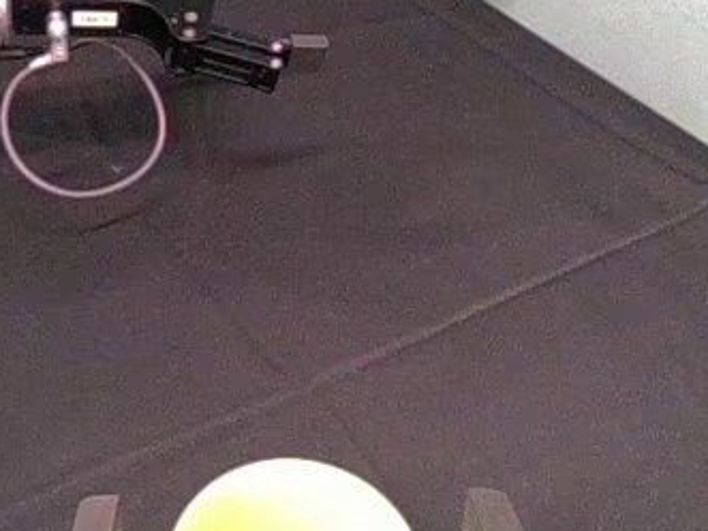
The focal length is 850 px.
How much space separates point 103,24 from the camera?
0.381 metres

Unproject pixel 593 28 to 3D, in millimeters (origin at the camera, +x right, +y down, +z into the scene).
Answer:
(262, -263, 969)

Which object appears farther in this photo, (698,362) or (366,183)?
(366,183)

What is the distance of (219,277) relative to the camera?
423 mm

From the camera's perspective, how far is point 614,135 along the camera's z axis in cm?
57.3

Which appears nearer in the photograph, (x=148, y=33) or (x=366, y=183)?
(x=148, y=33)

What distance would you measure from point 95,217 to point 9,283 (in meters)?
0.064

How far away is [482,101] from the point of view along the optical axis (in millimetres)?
584

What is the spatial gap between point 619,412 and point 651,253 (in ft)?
0.401

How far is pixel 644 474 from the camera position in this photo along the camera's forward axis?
1.240 ft

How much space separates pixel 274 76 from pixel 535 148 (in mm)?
216

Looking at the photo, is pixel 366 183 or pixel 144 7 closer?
pixel 144 7

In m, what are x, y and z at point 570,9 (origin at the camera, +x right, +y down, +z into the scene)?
(0.241, -0.290, 0.985)

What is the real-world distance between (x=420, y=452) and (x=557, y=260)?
0.515 ft

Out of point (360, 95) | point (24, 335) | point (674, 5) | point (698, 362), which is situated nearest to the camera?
point (24, 335)

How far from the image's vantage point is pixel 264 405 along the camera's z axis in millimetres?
370

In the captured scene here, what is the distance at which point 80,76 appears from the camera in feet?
1.767

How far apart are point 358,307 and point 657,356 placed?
146 millimetres

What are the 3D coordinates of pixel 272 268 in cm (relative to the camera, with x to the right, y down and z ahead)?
(-4.3, 0.2, 43.4)

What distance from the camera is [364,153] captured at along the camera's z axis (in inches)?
20.50

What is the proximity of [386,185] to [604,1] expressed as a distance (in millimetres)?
562

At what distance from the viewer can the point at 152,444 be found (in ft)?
1.134

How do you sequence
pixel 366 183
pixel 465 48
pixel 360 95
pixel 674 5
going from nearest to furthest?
pixel 366 183 → pixel 360 95 → pixel 465 48 → pixel 674 5
